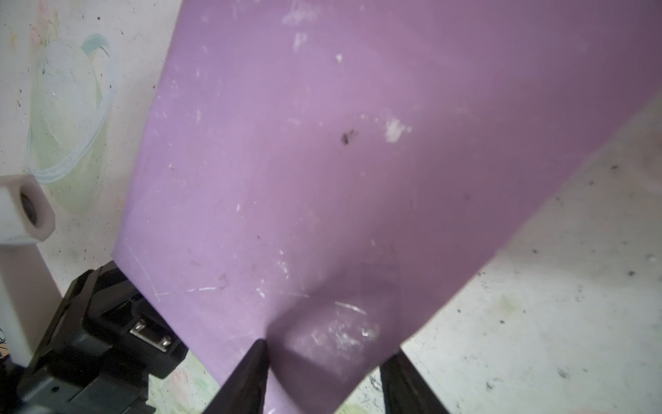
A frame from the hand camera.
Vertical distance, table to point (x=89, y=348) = 9.5 cm
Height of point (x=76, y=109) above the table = 0.0 cm
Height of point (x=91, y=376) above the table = 9.5 cm
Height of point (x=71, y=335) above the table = 9.9 cm
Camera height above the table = 14.7 cm
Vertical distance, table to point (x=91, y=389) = 9.8 cm
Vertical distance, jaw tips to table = 6.8 cm
